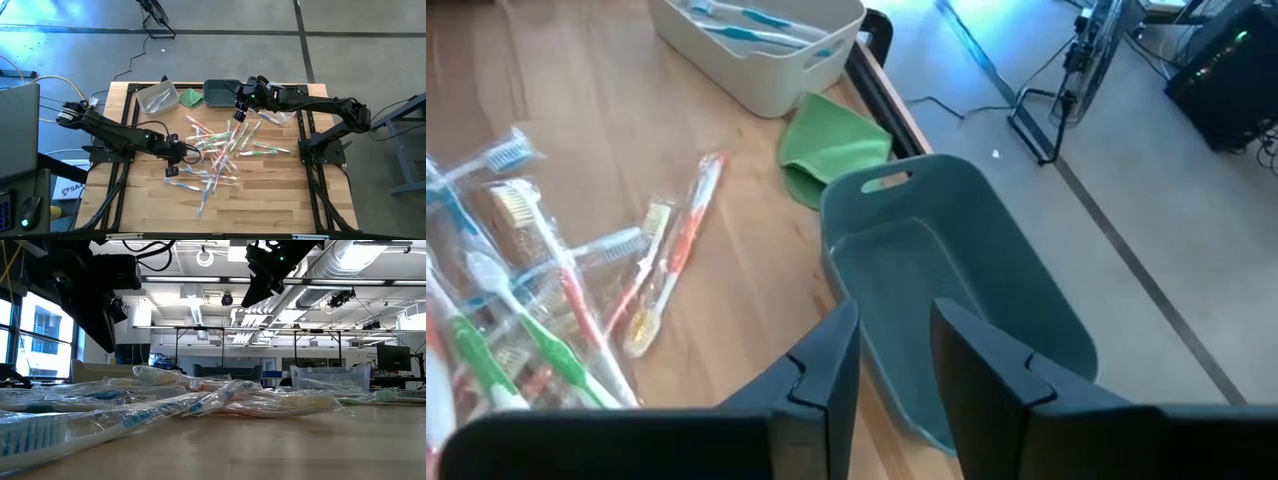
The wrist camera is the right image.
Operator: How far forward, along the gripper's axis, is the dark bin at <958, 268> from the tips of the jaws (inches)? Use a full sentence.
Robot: Along the tool axis, the dark bin at <958, 268> sits beyond the tool tip by 10.1 inches.
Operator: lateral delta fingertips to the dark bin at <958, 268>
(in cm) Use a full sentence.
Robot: With respect to the gripper tips, the lateral displacement of the dark bin at <958, 268> is 7.8 centimeters right.
